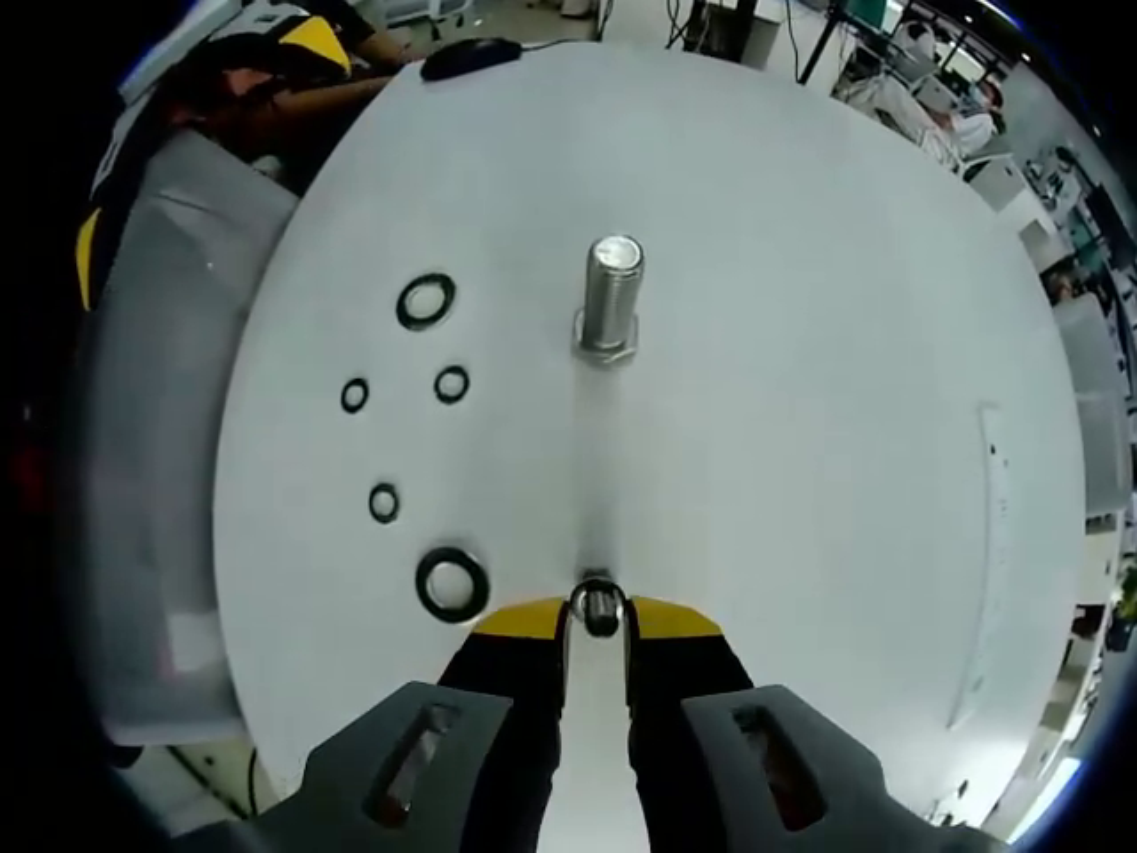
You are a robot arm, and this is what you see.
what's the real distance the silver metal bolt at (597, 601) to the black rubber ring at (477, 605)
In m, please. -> 0.063 m
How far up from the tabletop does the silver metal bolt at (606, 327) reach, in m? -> 0.066 m
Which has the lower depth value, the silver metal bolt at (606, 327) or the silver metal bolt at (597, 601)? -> the silver metal bolt at (597, 601)
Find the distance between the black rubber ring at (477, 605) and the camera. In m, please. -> 0.150 m
